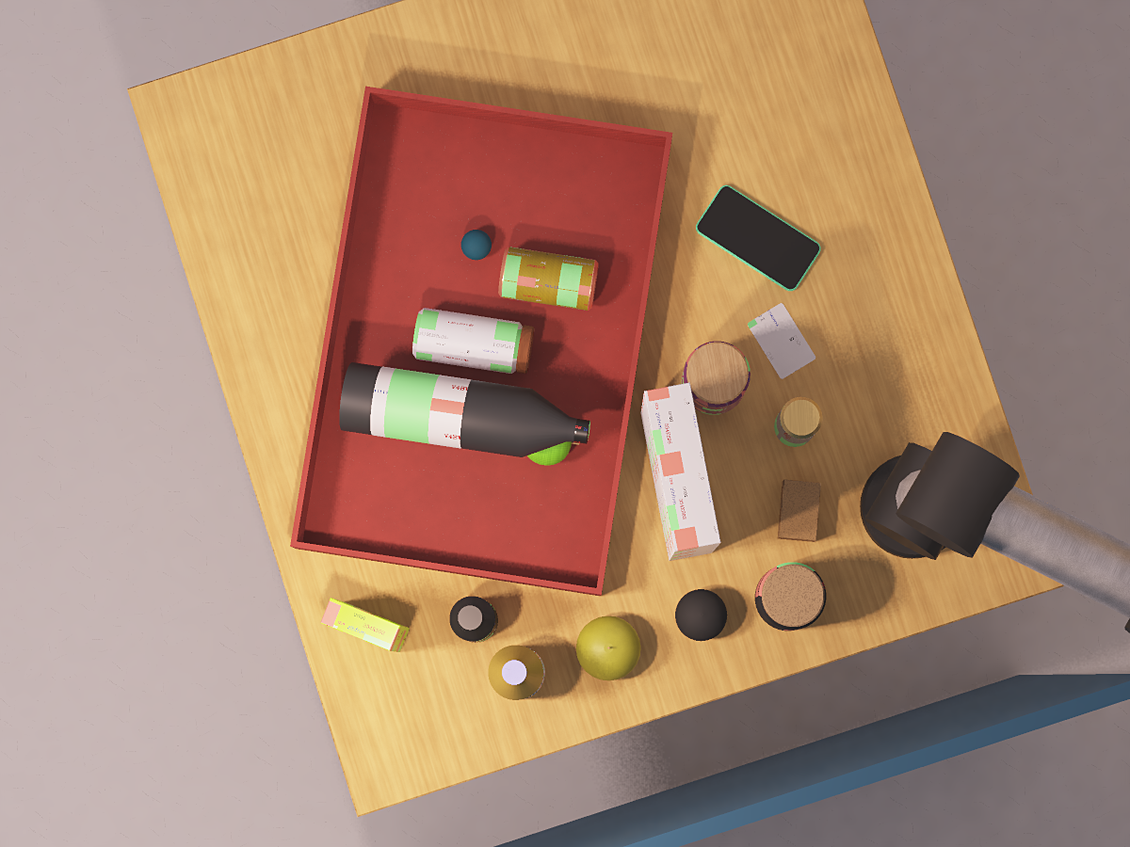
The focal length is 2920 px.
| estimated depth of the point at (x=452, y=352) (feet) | 12 |
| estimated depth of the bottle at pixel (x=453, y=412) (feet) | 12 |
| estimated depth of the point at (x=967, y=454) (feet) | 11 |
